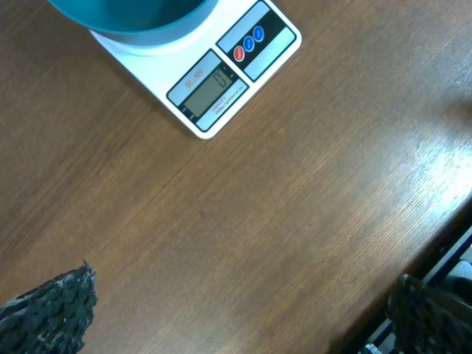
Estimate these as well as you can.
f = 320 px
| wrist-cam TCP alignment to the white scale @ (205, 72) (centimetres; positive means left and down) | (4.4, -2.5) |
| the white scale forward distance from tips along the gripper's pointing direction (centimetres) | 26.8 |
